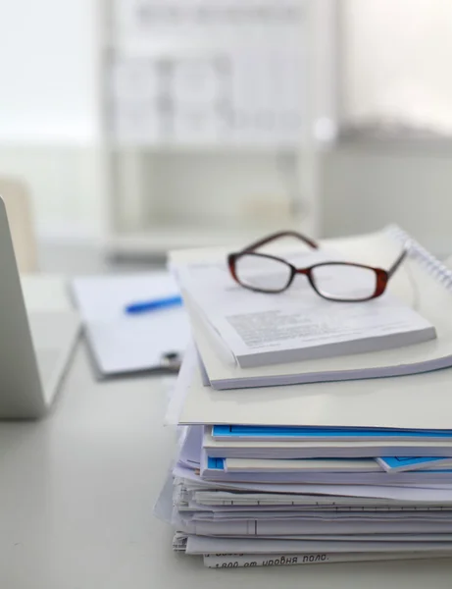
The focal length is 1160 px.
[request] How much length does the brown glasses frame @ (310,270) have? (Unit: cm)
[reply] approx. 14.5 cm
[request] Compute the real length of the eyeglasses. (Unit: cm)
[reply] approx. 14.9 cm
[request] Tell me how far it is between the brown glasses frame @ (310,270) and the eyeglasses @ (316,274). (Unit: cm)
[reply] approx. 4.5 cm
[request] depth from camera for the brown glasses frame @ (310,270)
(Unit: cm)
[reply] approx. 105.9 cm
